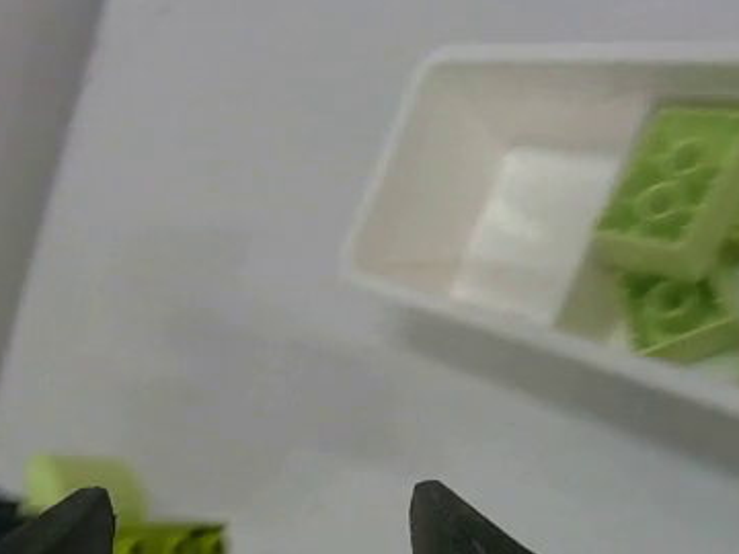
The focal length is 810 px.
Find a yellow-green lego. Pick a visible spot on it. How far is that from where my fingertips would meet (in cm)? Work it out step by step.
Where the fingertips would meet: at (260, 501), depth ≈ 14.9 cm
Yellow-green lego: at (688, 179), depth ≈ 23.9 cm
Ahead = object depth - fingertip depth = 23.9 - 14.9 = 9.0 cm
Right of the fingertips ≈ 12.4 cm
Down from the fingertips ≈ -8.4 cm
Straight-line distance = √(ahead² + right² + down²) = √(9.0² + 12.4² + (-8.4)²) = 17.5 cm
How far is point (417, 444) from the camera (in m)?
0.352
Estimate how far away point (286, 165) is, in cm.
46.9
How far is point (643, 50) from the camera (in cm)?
24.3
